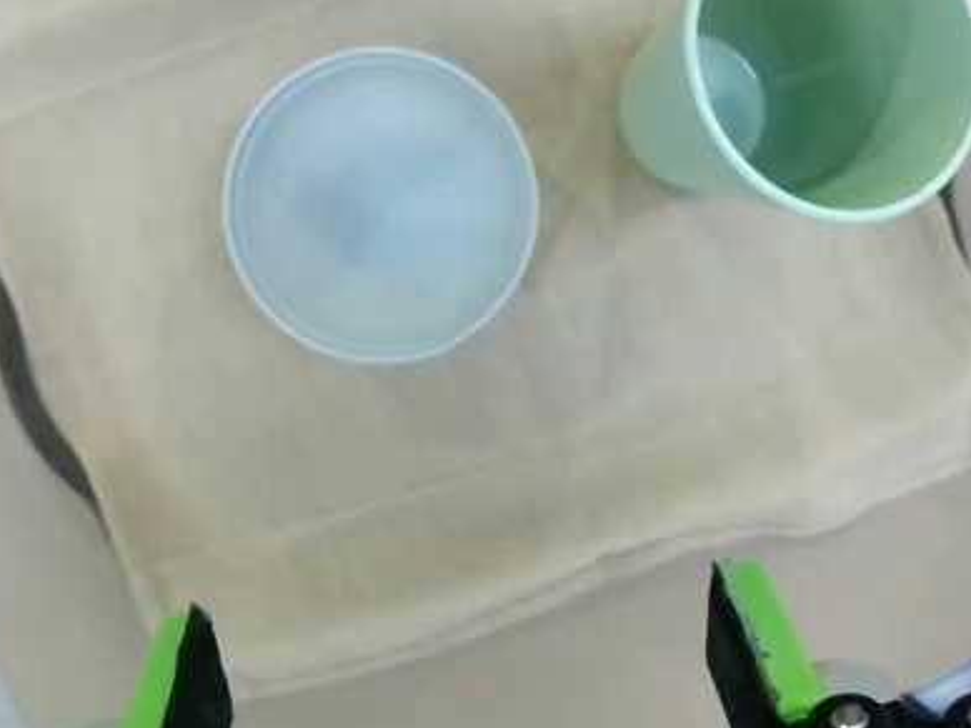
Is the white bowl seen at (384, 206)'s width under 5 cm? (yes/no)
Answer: no
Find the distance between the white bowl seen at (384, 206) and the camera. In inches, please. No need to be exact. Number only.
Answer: 14
